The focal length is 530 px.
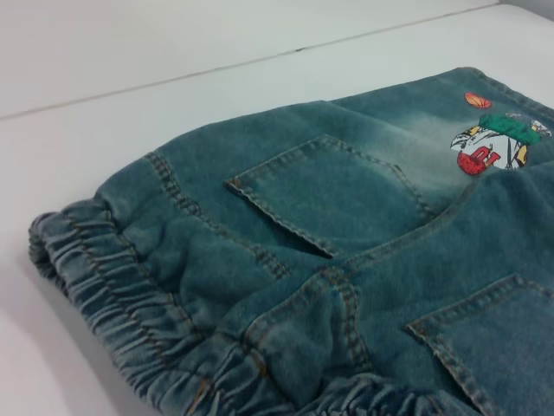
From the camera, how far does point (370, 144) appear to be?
0.43 metres

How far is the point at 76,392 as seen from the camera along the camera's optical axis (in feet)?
0.77

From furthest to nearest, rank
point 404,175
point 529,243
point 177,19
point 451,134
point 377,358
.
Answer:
point 177,19 > point 451,134 > point 404,175 > point 529,243 > point 377,358

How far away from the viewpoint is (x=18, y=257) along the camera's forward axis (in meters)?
0.29

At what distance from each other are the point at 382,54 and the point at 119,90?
0.31 metres

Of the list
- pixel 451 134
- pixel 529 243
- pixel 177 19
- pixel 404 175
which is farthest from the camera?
pixel 177 19

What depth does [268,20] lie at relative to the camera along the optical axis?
61.4 centimetres

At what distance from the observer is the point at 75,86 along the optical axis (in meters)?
0.43

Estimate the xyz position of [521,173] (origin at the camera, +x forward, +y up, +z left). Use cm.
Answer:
(37.7, 2.6, -17.7)

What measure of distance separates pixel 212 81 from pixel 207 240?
0.23 metres

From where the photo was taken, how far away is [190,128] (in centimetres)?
41.5

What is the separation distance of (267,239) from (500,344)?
14.5 centimetres

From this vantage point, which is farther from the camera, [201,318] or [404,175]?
[404,175]

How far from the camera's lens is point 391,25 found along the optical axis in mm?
676

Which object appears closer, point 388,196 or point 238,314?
point 238,314

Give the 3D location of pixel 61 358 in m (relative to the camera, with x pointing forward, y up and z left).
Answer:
(0.247, -0.069, 0.097)

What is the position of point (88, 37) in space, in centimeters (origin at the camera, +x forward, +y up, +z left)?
(50.0, 16.3, 17.1)

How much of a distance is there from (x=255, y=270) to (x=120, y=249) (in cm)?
7.1

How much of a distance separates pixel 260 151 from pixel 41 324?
0.19m

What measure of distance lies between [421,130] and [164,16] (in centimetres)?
29.8

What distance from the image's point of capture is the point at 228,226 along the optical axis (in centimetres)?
32.5

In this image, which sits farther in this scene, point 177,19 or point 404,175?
point 177,19

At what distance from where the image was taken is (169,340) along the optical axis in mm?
250
